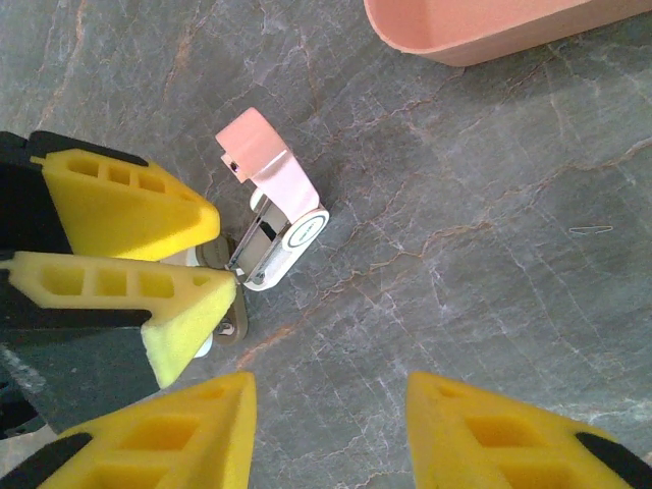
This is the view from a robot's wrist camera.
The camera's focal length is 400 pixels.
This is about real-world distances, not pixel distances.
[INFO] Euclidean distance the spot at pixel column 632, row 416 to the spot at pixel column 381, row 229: 110 mm
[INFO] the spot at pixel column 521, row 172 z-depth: 143 mm
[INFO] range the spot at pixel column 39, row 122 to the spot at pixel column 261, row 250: 267 mm
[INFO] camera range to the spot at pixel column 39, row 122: 324 mm
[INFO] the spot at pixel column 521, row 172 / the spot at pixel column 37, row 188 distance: 169 mm
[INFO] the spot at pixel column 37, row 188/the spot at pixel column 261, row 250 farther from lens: the spot at pixel column 261, row 250
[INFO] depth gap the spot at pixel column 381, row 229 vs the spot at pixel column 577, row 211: 39 mm
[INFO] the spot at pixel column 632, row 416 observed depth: 134 mm
